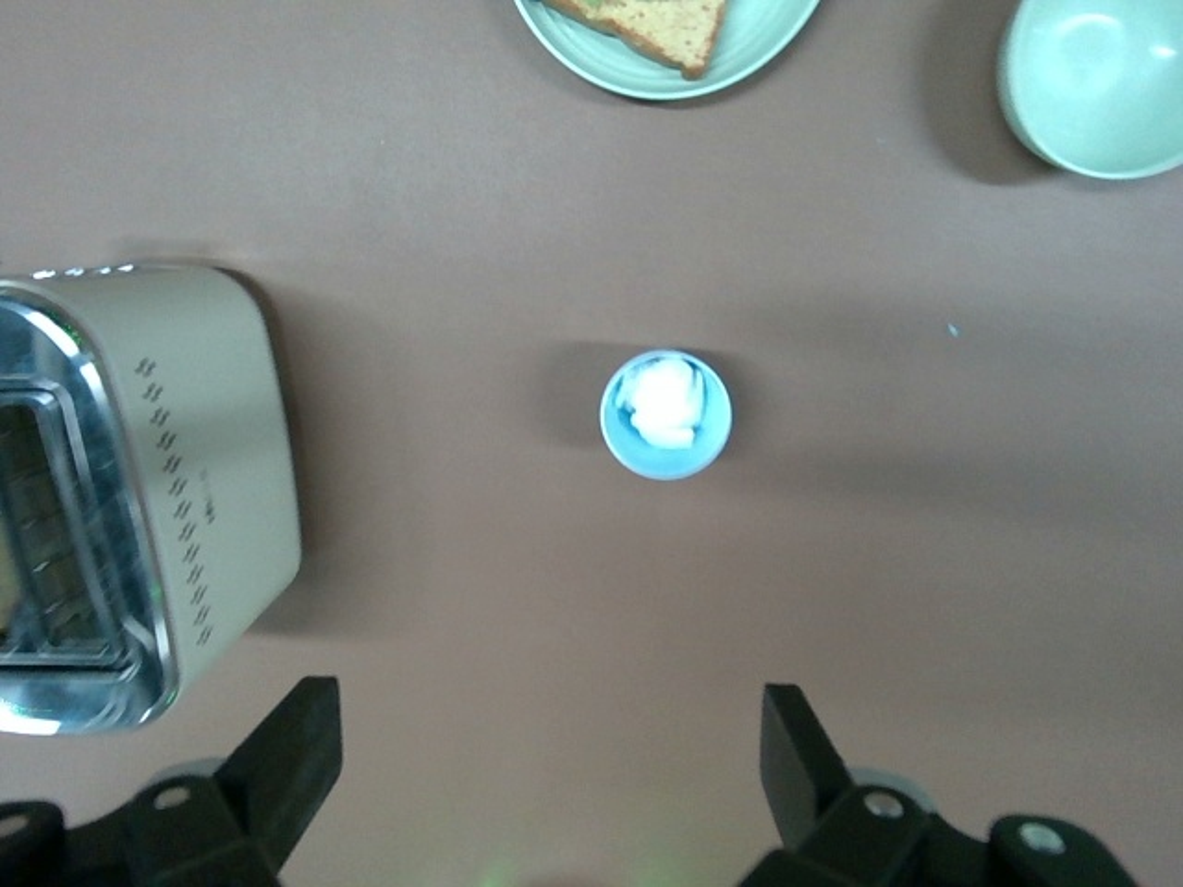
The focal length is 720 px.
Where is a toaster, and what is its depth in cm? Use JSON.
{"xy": [150, 534], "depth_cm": 36.6}
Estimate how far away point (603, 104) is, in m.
0.449
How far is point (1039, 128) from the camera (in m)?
0.420
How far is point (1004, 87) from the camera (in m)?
0.402
